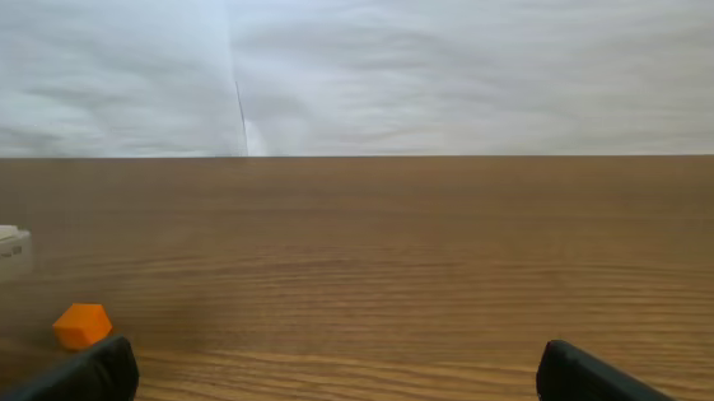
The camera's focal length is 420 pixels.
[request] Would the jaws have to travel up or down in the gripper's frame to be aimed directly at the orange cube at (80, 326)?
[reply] Down
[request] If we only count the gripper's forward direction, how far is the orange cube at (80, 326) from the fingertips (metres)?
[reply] Approx. 0.174 metres
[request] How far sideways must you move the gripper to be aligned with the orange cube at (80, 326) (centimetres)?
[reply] Left by 20.3 centimetres
